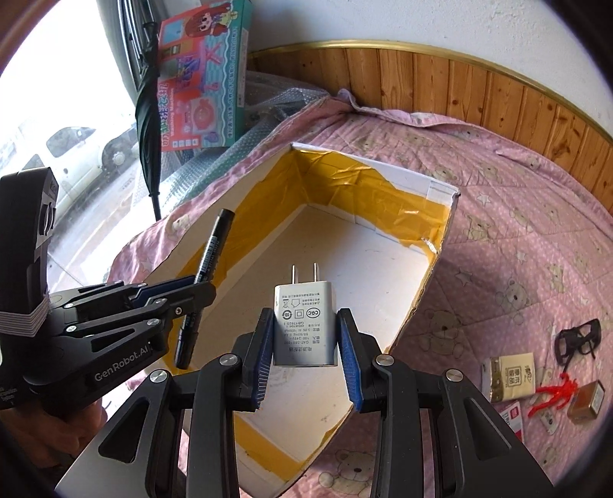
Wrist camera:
Distance from camera: which is greater, point (365, 184) or point (258, 442)? -> Point (365, 184).
Which of point (218, 187) and point (276, 169) is the camera farther from? -> Point (218, 187).
Depth estimate for point (305, 279), please. -> 0.303m.
